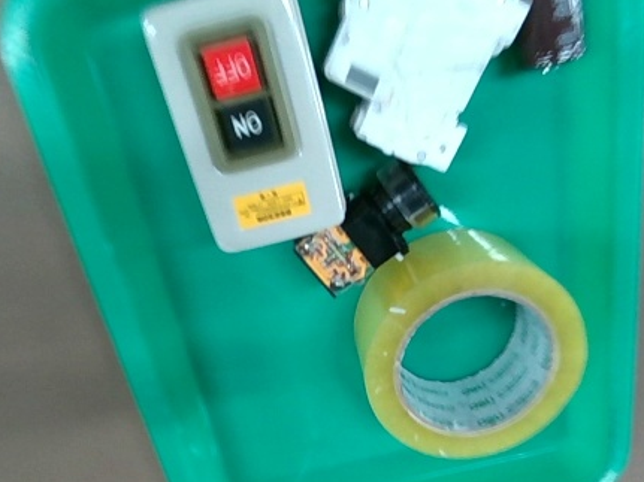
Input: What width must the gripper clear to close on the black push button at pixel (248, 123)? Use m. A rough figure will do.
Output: 0.02 m
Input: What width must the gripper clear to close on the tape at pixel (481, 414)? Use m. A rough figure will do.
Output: 0.11 m
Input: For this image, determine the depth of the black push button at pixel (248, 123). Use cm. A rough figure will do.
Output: 22 cm
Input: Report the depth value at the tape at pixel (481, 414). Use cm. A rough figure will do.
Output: 31 cm
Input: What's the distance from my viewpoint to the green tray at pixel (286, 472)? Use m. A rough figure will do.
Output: 0.36 m
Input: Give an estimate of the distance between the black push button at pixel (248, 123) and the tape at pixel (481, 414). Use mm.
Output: 192 mm
